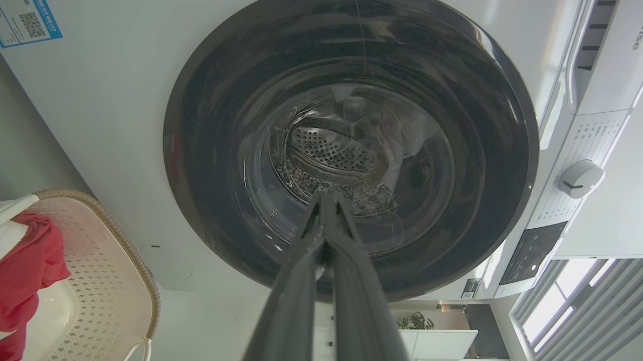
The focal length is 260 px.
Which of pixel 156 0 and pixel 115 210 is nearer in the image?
pixel 156 0

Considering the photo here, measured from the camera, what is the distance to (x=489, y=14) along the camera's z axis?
24.3cm

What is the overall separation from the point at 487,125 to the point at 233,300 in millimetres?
562

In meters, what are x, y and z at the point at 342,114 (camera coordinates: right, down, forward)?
(0.027, -0.081, 0.327)

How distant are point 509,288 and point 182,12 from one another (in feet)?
2.152

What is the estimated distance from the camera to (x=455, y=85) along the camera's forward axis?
25.9cm

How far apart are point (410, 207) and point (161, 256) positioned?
464 mm

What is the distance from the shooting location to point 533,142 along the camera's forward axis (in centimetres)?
27.3

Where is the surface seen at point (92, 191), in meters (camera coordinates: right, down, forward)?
(-0.381, 0.018, 0.424)

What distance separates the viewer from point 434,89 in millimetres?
267

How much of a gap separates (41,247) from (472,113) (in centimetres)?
54.3

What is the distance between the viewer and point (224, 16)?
0.267 m

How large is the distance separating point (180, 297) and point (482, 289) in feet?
2.068

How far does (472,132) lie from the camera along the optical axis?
28.3 centimetres

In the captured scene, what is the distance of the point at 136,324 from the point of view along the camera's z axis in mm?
421

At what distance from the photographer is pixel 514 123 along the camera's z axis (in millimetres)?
267

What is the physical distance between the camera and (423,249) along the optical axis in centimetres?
40.5

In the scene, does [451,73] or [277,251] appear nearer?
[451,73]

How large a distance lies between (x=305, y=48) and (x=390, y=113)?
12.1 cm

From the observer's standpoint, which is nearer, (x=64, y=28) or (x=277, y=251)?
(x=64, y=28)

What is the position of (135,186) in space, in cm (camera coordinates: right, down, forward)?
(-29.0, 0.9, 40.4)
